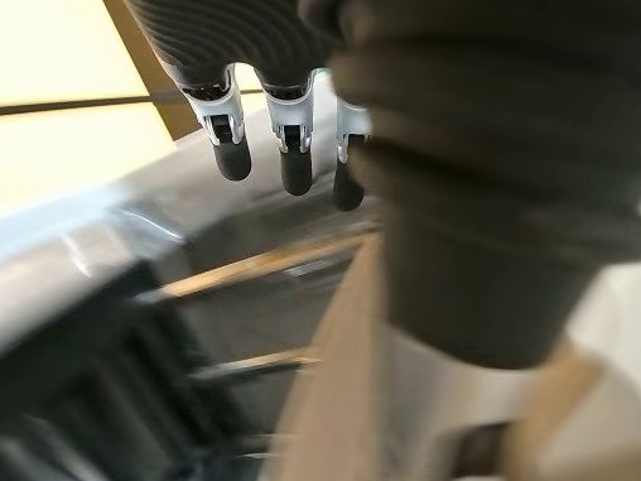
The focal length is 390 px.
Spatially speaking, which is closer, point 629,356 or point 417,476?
point 417,476

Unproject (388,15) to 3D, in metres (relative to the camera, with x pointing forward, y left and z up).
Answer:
(0.054, -0.009, 0.030)

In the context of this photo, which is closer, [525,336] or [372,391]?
[525,336]

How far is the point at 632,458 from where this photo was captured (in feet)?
0.465

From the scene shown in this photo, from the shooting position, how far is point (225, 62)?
0.283 ft

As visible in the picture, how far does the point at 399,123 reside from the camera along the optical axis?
6.1 centimetres

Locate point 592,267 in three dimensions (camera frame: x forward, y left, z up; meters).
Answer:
(0.061, -0.042, -0.004)

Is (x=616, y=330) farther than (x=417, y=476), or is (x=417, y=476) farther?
(x=616, y=330)

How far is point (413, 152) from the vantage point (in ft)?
0.201

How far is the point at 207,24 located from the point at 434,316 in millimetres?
68

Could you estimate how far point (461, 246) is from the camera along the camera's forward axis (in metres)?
0.064

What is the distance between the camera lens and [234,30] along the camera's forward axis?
0.075 metres

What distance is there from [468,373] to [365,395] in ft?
0.121

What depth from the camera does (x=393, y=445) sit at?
9.5 cm

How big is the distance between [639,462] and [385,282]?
0.143m

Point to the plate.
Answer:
(337, 463)

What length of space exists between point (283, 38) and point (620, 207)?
62 mm

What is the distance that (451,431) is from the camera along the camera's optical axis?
0.283ft
